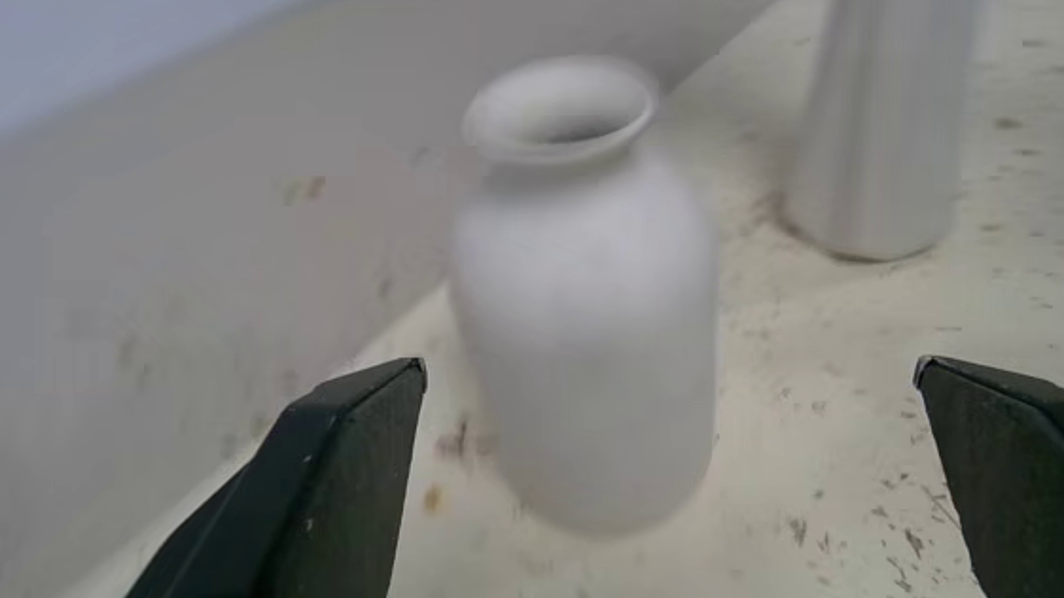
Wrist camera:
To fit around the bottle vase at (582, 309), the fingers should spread 7.0 centimetres.
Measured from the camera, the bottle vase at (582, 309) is 17.6 centimetres away.
